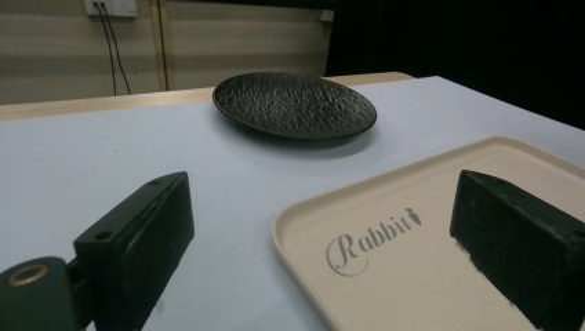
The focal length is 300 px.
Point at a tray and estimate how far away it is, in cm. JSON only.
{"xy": [399, 283], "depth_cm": 19.1}
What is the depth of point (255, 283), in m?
0.181
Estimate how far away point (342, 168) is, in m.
0.302
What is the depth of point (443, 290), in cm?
19.2
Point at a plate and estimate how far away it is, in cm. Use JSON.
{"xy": [293, 106], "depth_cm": 40.2}
